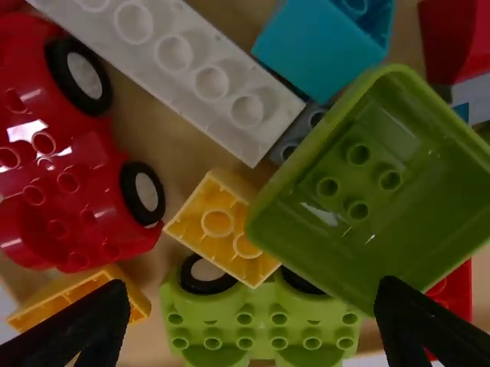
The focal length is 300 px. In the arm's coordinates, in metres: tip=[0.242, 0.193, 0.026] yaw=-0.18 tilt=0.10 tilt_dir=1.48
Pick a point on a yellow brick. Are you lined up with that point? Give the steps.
Yellow brick: at (219, 221)
Going straight down, the gripper lands at: (253, 254)
Offset right in the image ≈ -0.014 m
Offset up in the image ≈ 0.011 m
Image right, in the arm's axes = (cos(yaw), sin(yaw)) = (cos(-0.18), sin(-0.18)) = (0.984, -0.179)
Image up, in the arm's axes = (-sin(yaw), cos(yaw)) = (0.179, 0.984)
Move = offset right · image right + offset up · image up = -0.014 · (0.984, -0.179) + 0.011 · (0.179, 0.984) = (-0.012, 0.013) m
Target = tip + move = (0.242, 0.193) + (-0.012, 0.013) = (0.230, 0.206) m
Length of the move = √((-0.012)² + 0.013²) = 0.018 m
Lined up (within 0.02 m)? 0.018 < 0.02, so yes
